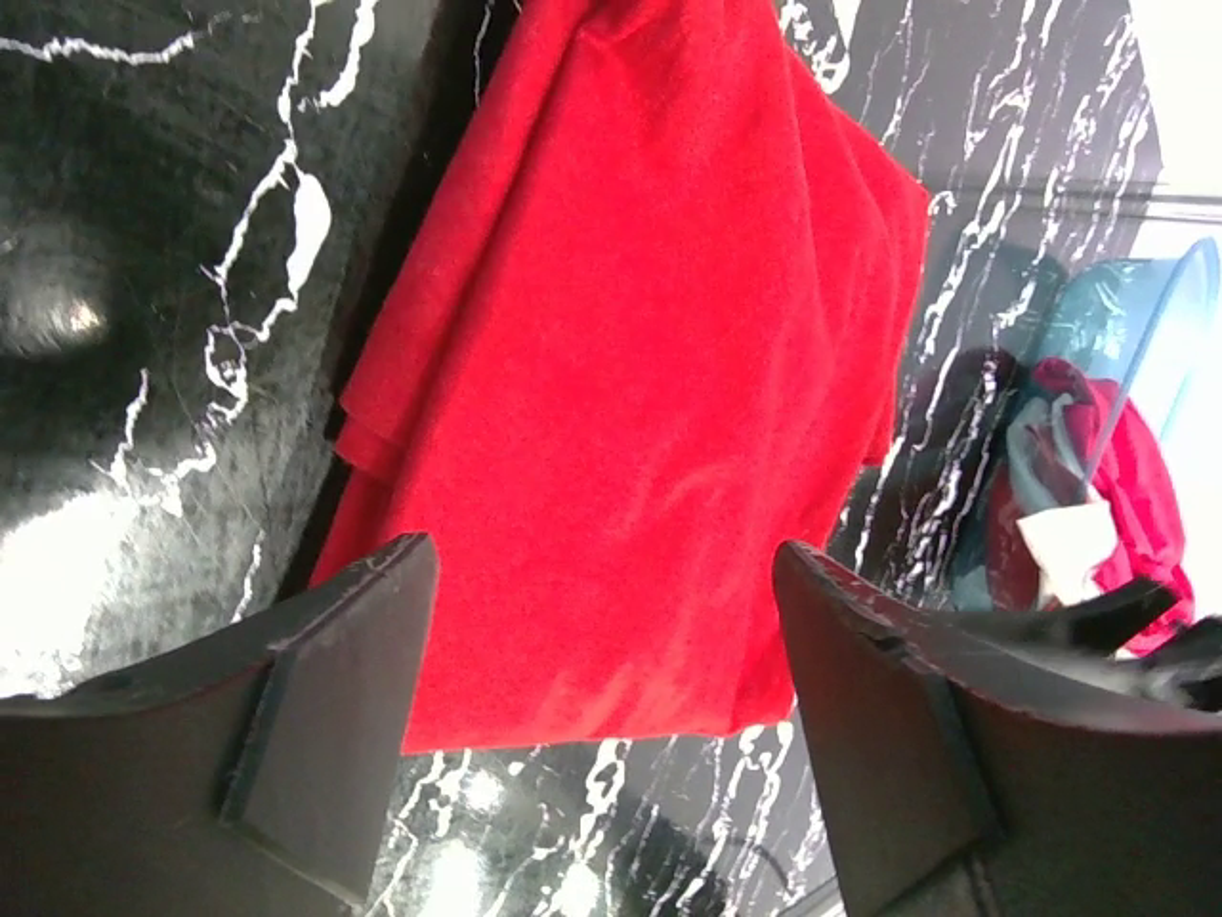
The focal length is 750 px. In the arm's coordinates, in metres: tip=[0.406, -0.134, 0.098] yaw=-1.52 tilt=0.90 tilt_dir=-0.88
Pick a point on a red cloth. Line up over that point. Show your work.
Red cloth: pixel (621, 386)
Spot straight below the gripper: (435, 475)
Error right in the image ≈ 0.062 m
Error up in the image ≈ 0.013 m
Image right, in the arm's axes = (cos(yaw), sin(yaw)) = (cos(-1.52), sin(-1.52)) = (0.051, -0.999)
Image up, in the arm's axes = (-sin(yaw), cos(yaw)) = (0.999, 0.051)
Move = error right × image right + error up × image up = 0.062 × (0.051, -0.999) + 0.013 × (0.999, 0.051) = (0.016, -0.061) m
New position = tip + move = (0.406, -0.134) + (0.016, -0.061) = (0.422, -0.195) m
Distance to move = √(0.016² + (-0.061)²) = 0.063 m
Lined up before moving (within 0.02 m)? 0.063 ≥ 0.02, so no
